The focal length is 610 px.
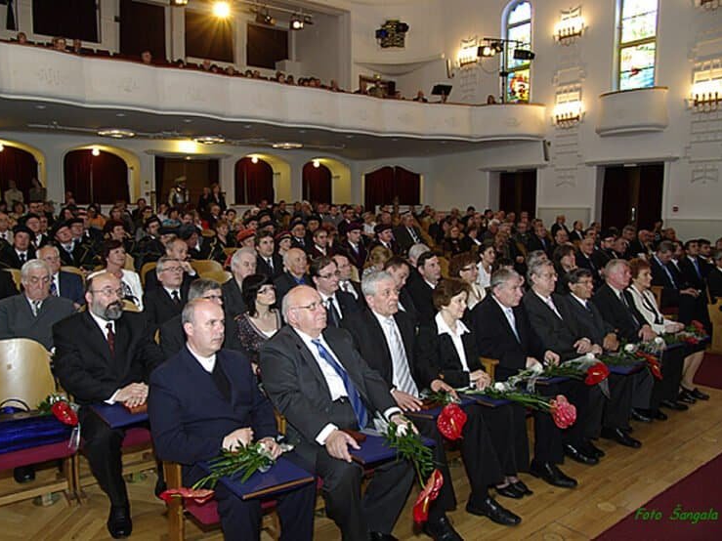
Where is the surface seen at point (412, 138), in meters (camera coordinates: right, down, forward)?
(1.23, -3.14, 14.46)

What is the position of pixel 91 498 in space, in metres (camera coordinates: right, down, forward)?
(-1.50, 1.27, 3.40)

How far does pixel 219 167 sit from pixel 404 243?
7.54m

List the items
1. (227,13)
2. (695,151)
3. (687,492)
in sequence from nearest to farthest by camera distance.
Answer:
(687,492) → (695,151) → (227,13)

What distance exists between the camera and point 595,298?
16.1 feet

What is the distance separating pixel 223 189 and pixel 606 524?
14.6 meters

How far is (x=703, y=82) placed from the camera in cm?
1176

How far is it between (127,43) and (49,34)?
1.80 m

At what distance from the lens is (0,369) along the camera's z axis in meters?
3.28

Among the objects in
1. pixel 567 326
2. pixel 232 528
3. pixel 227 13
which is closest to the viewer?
pixel 232 528

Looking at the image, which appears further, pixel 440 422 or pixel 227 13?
pixel 227 13

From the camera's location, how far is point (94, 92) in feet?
32.9

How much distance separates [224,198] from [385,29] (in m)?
6.54

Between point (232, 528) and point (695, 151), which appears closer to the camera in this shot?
point (232, 528)

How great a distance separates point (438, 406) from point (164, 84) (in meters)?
9.44

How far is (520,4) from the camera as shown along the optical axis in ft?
49.7

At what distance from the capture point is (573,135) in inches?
560

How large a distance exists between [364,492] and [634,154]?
12.1 m

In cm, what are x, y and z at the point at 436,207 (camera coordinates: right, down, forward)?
(226, -190, 1834)

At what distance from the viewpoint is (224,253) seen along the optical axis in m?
7.77

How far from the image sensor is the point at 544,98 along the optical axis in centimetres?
1474

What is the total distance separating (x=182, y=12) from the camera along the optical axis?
53.5 feet
